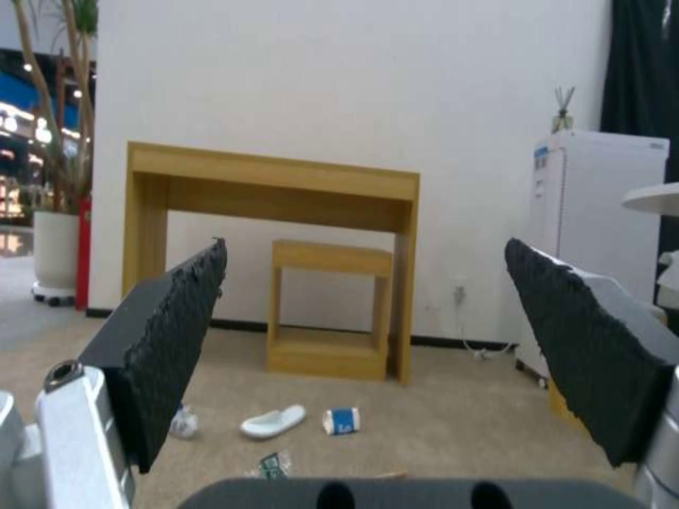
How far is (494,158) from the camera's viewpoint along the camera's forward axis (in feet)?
7.304

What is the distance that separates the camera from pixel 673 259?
221.2cm

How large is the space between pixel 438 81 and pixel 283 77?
979mm

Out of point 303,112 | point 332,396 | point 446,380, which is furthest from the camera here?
point 303,112

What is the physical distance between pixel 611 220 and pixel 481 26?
118.0 cm

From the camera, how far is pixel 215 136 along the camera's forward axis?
2103 mm

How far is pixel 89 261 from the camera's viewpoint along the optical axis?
2.183 meters

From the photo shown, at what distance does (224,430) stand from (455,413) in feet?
2.938

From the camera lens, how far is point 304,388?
1.469 metres

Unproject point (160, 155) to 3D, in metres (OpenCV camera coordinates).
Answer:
(-0.793, -0.328, 1.515)

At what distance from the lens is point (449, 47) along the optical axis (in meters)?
2.175

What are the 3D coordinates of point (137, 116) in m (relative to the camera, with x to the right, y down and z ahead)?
(-1.226, -0.629, 2.067)

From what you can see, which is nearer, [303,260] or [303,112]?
[303,260]

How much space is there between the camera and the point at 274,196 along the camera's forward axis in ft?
6.141

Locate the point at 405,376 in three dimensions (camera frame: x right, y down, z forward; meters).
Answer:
(0.306, 0.426, 1.594)

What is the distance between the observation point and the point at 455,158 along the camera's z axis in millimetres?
2207

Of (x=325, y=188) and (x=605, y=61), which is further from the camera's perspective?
(x=605, y=61)

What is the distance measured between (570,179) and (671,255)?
1.188m

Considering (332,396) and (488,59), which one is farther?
(488,59)

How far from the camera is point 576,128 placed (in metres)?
2.258

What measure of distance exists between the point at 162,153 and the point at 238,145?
2.115 ft

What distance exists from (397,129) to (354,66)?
1.290 ft

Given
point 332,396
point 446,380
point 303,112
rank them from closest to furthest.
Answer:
point 332,396, point 446,380, point 303,112
